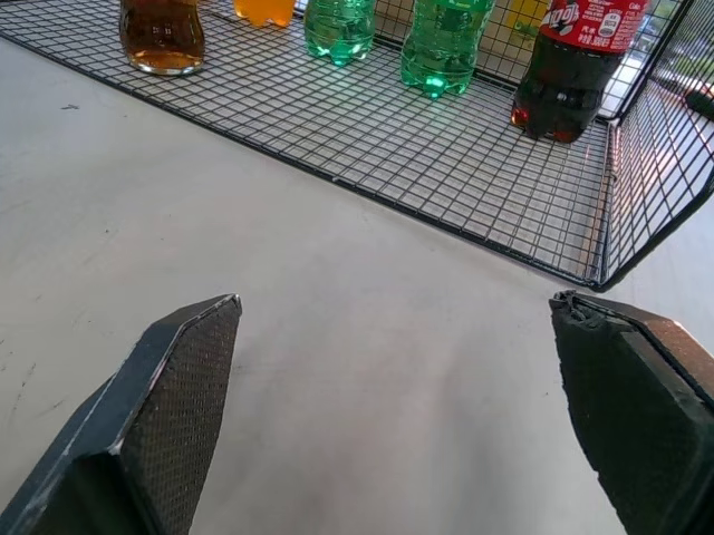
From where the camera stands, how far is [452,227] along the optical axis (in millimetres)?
224

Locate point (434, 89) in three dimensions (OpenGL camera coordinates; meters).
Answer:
(0.066, 0.143, -0.352)

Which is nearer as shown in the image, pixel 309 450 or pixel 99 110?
pixel 309 450

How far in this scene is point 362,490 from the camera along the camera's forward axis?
0.121 metres

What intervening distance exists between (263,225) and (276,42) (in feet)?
0.866

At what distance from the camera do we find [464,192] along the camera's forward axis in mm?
258

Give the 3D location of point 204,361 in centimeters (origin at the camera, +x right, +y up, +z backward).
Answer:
(-2.7, -1.8, -8.1)

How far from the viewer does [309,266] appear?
7.32 inches

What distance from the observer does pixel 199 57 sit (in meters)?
0.299

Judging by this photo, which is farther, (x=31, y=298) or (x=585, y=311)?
(x=31, y=298)

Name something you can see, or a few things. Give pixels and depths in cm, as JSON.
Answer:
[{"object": "dark plastic cola bottle", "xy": [569, 61], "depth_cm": 29.5}]

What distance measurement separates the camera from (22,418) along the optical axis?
120mm

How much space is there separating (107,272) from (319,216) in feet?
0.313

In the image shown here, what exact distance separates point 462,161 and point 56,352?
246 mm

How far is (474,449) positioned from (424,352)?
0.126 feet

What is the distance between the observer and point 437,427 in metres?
0.140

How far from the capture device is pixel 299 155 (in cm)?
25.5

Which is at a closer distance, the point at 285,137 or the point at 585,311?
the point at 585,311
